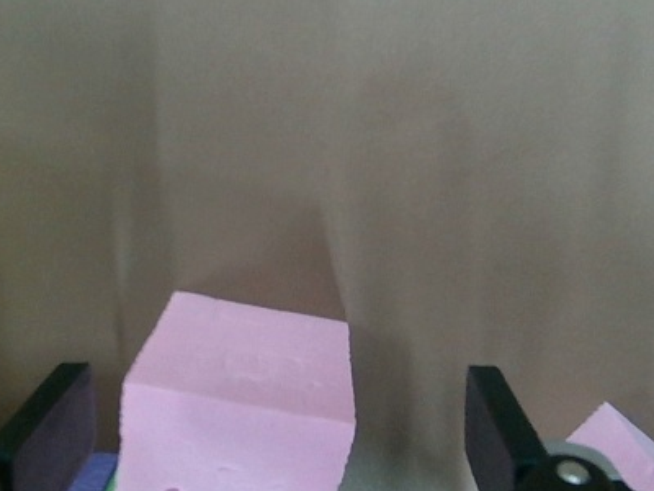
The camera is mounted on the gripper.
- Which ways, and how much each, should the gripper shift so its fingertips land on the purple block at (97, 478)? Report lengths in cm.
- 7 cm left, 6 cm down, 6 cm forward
- Where does the pink block at (239, 391) sit relative to the end effector, in its frame, along all three axes? Report lengths in cm.
- 1 cm left, 0 cm up, 0 cm back
